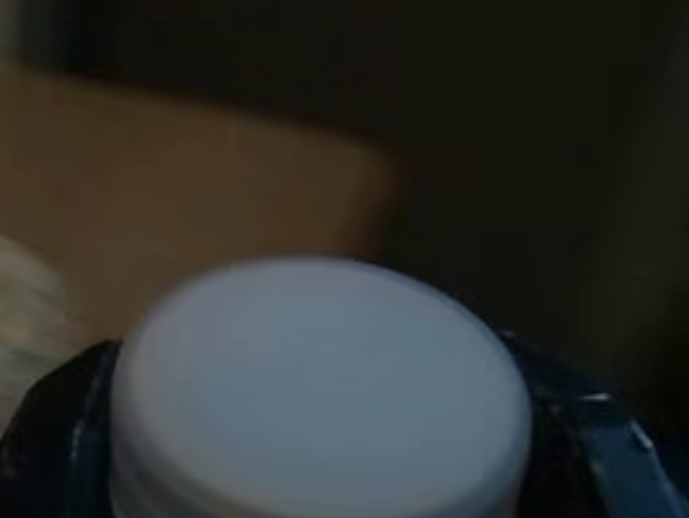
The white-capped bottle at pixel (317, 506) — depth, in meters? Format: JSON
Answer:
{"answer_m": 0.074}
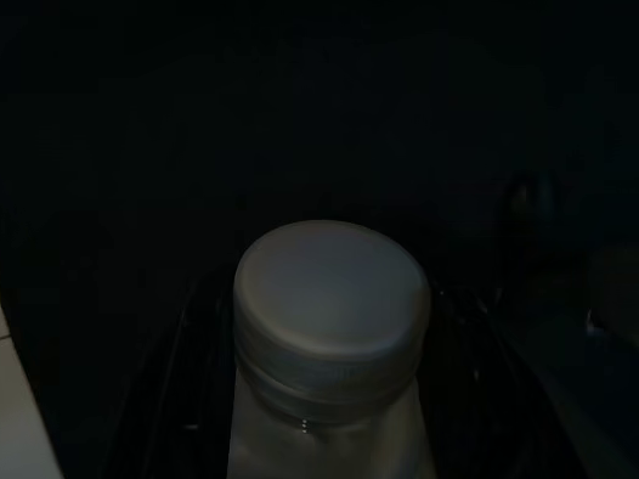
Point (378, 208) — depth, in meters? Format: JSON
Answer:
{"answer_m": 0.575}
